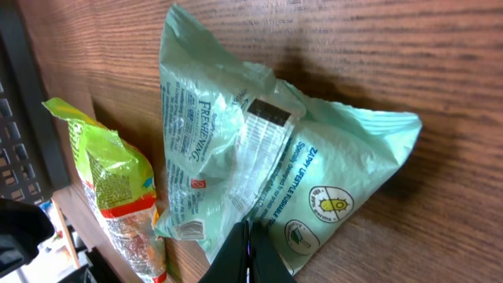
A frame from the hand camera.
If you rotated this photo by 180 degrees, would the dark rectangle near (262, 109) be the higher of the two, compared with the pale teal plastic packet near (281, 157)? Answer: No
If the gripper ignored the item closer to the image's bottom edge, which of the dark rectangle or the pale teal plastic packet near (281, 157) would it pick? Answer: The dark rectangle
